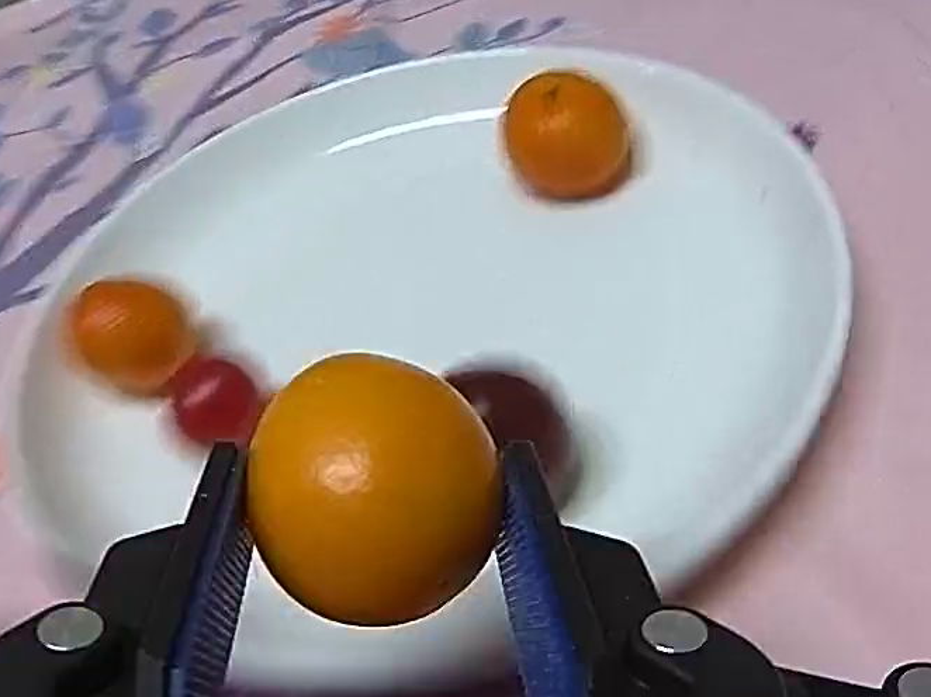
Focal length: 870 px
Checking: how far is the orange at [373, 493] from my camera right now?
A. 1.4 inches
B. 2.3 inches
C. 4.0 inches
C.
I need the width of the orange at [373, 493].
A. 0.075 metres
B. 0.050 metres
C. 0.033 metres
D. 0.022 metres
C.
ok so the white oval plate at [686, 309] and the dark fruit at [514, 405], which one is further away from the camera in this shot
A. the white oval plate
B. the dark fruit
A.
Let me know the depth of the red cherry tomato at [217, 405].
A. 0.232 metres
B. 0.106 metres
A.
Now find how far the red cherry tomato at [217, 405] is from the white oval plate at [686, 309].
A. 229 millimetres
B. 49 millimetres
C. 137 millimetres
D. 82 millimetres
C.
